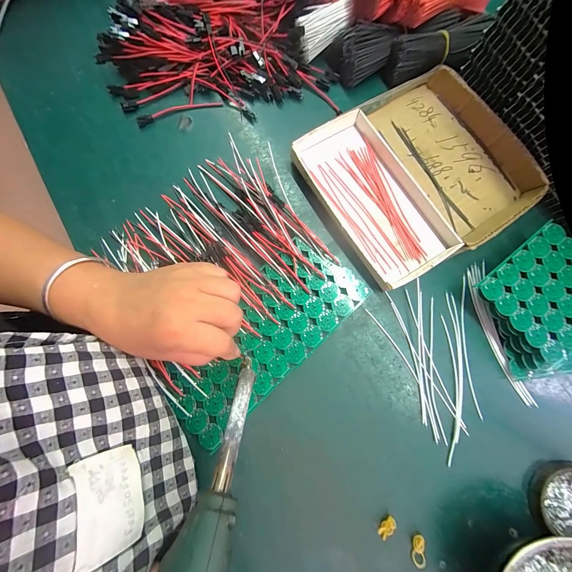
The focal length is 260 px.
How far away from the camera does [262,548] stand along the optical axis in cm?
22.9

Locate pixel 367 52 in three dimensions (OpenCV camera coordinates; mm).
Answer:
(90, -257, 282)

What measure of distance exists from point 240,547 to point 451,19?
0.60m

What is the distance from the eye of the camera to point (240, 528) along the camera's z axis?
0.23m

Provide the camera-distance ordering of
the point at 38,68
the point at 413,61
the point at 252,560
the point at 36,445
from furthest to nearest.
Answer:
the point at 38,68 → the point at 413,61 → the point at 252,560 → the point at 36,445

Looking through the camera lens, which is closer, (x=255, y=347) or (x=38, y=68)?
(x=255, y=347)

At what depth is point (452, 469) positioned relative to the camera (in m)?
0.24

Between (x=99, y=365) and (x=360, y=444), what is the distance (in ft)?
0.78

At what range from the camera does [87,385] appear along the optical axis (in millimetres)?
176

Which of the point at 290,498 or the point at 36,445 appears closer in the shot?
the point at 36,445

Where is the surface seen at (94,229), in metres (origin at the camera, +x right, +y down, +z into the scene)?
(-0.209, -0.062, 0.279)

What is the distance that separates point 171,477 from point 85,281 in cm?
16.8

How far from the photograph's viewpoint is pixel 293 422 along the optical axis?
0.25m

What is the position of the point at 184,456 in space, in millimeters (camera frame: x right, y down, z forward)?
(-85, 142, 214)

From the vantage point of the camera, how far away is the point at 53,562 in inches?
5.32

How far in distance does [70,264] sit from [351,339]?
25.6 centimetres

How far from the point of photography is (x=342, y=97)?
0.32 metres

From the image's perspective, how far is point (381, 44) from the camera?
0.28 m

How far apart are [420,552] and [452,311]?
8.59 inches

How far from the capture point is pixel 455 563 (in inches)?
8.94

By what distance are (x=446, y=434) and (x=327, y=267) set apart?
197 millimetres

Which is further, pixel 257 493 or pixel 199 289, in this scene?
pixel 257 493

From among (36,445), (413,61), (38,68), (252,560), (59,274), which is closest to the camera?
(36,445)
